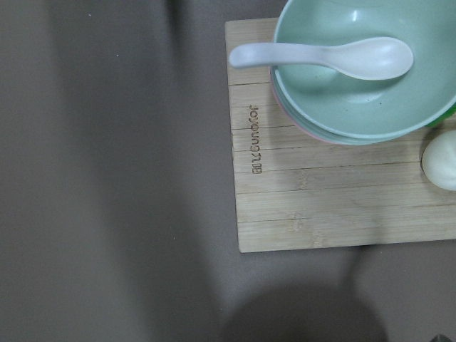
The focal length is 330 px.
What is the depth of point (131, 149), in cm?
35.7
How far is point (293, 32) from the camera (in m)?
0.26
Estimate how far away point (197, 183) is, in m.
0.36
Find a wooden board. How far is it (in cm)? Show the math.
Position in the image: (317, 194)
Edges: (233, 159), (425, 147)
Span in the image = √((425 − 233)² + (159 − 147)²) = 192 px
True span ≈ 20.0 cm
Depth = focal length × true span ÷ span in the image = 330 × 20.0 ÷ 192 = 34.4 cm
